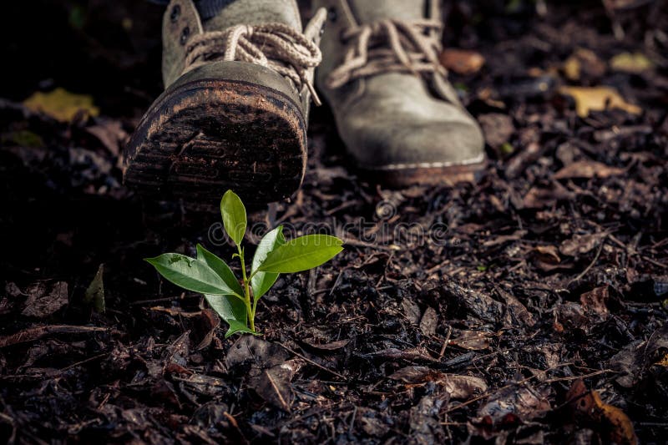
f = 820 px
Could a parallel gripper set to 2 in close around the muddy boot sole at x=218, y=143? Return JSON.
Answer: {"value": false}
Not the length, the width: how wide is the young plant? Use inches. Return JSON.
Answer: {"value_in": 3.4}
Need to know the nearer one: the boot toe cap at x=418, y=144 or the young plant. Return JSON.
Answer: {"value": "young plant"}
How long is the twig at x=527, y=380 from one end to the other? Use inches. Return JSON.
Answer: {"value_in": 3.4}
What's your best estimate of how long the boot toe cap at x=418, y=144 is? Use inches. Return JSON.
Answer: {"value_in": 3.6}
